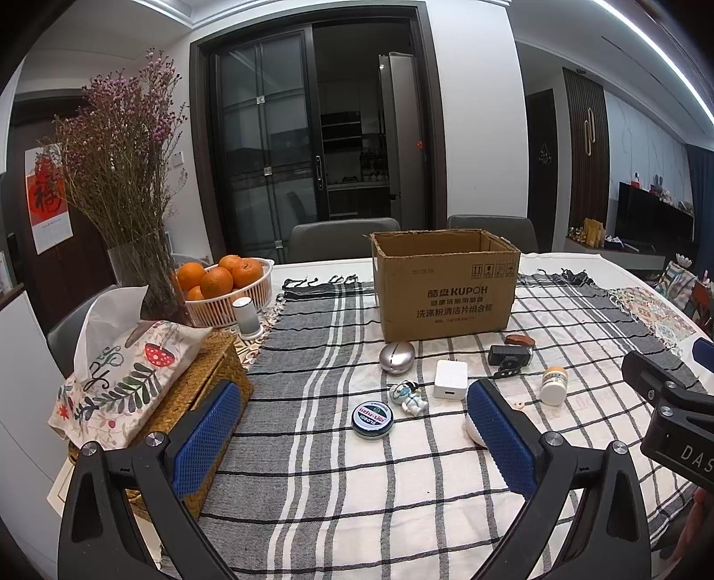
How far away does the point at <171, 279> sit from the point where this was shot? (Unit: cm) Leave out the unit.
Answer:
41.3
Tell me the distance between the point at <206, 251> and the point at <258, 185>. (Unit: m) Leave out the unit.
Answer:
0.580
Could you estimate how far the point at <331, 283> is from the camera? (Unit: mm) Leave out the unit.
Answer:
685
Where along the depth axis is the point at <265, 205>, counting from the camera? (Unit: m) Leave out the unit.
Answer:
1.664
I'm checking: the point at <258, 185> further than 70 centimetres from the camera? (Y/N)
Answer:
Y
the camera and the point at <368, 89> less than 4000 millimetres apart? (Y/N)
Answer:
Y
